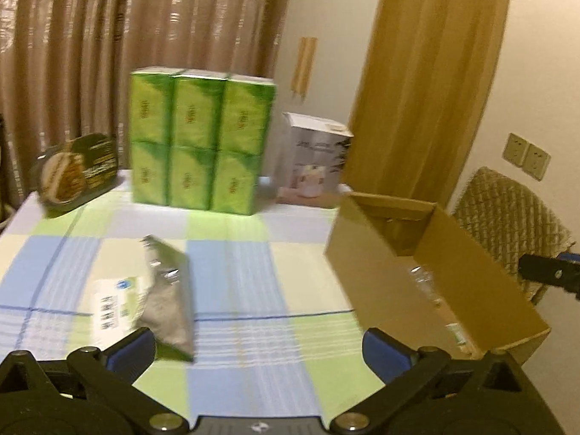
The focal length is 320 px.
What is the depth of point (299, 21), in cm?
100.9
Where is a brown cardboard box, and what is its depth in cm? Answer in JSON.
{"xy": [475, 298], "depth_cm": 44.2}
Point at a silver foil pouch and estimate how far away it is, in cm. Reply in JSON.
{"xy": [168, 293], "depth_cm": 35.6}
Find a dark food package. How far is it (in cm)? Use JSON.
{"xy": [76, 174], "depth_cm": 52.2}
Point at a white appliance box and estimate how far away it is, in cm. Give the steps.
Location: (315, 161)
Opposite edges: (279, 156), (342, 168)
Size in pixels = √((342 − 279)² + (168 − 156)²) = 64 px
Real size ≈ 13.7 cm
Distance = focal length × real size ÷ size in pixels = 320 × 13.7 ÷ 64 = 68.5 cm
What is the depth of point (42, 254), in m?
0.428
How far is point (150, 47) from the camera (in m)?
1.162
